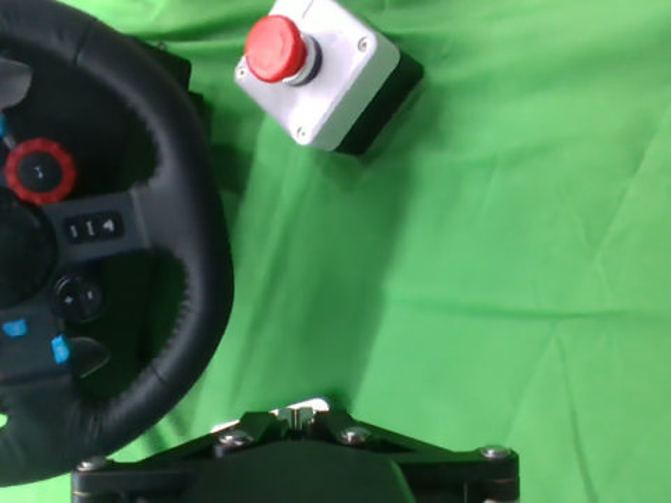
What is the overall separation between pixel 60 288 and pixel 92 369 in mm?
67

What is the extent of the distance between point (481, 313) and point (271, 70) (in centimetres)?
18.2

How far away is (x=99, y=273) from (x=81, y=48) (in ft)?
0.42

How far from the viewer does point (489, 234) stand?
14.55 inches

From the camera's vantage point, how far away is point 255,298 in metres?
0.45

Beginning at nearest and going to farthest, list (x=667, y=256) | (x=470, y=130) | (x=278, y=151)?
1. (x=667, y=256)
2. (x=470, y=130)
3. (x=278, y=151)

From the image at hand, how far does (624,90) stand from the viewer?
1.098ft

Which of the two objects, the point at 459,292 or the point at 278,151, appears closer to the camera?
the point at 459,292

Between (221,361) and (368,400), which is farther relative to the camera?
(221,361)

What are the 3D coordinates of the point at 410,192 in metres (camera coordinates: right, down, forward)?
(0.046, -0.037, 0.393)

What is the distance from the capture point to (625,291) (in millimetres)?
337

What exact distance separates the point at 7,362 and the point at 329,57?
25.0 centimetres

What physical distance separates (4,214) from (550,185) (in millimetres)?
298

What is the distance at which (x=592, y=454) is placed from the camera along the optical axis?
0.35m

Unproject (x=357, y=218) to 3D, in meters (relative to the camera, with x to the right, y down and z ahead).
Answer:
(0.014, -0.021, 0.412)

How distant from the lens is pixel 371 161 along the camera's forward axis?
405mm

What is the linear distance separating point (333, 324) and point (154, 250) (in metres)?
0.13

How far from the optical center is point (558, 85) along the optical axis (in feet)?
1.15

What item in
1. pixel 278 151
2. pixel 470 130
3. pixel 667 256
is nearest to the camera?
pixel 667 256

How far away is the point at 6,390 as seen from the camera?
0.35m

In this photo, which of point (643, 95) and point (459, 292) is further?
point (459, 292)

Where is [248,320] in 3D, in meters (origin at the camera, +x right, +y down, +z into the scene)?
(-0.064, 0.050, 0.458)

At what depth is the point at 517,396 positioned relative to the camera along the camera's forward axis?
1.195ft
